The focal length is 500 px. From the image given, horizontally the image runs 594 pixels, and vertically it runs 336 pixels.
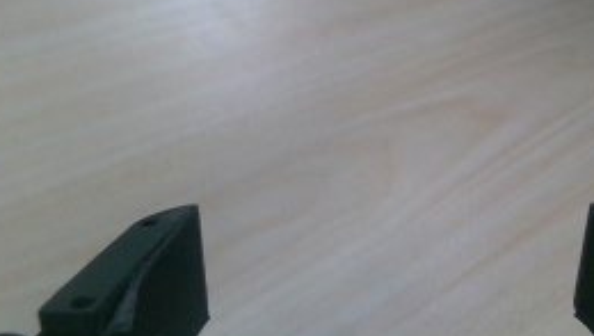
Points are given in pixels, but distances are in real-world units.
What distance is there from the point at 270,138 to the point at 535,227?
0.353 ft

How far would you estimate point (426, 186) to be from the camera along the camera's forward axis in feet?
0.61

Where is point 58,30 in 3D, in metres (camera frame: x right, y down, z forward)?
(-0.105, -0.061, 0.235)

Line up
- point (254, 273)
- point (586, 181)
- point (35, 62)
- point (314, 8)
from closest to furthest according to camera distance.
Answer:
point (254, 273) < point (586, 181) < point (35, 62) < point (314, 8)

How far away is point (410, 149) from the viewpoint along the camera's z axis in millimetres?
198

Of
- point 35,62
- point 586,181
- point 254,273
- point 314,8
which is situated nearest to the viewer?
point 254,273

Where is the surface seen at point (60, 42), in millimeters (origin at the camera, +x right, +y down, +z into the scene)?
(-103, -55, 231)

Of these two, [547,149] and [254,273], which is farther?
[547,149]

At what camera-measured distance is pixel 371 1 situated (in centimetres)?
26.0

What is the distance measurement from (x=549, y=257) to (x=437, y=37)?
12.3cm

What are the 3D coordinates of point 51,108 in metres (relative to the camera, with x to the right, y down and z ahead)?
(-0.096, -0.023, 0.206)

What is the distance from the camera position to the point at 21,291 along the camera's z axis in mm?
159

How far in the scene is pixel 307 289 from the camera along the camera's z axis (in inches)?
6.32

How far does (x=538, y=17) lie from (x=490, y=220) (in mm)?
139

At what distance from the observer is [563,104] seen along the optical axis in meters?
0.22

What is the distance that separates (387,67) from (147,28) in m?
0.11

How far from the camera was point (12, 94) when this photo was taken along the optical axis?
21.0cm

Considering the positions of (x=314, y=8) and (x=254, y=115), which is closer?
(x=254, y=115)

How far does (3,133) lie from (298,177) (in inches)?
4.41

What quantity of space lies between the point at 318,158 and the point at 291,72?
5.0 centimetres

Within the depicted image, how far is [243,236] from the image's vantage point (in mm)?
172

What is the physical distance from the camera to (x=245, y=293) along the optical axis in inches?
6.28

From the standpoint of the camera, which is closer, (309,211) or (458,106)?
(309,211)
